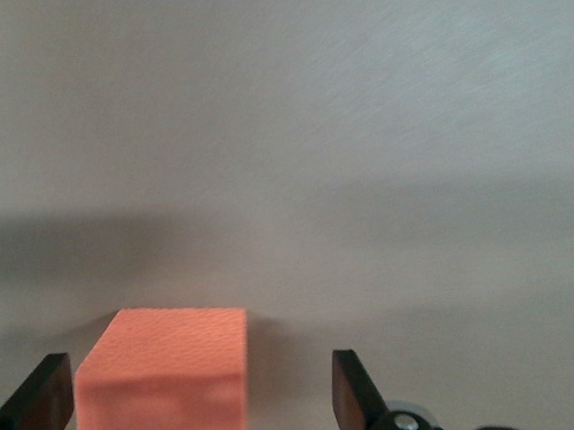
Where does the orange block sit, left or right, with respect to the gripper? Left
